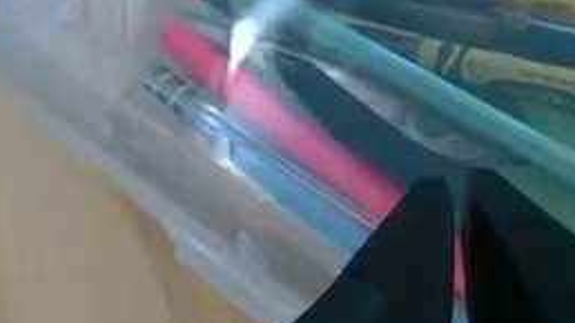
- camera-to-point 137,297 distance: 0.164 meters.
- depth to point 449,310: 0.070 meters.
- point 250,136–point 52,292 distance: 0.054 meters.
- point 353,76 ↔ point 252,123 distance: 0.027 meters.
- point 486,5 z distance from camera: 0.171 meters.
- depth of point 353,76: 0.174 meters.
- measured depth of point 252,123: 0.177 meters.
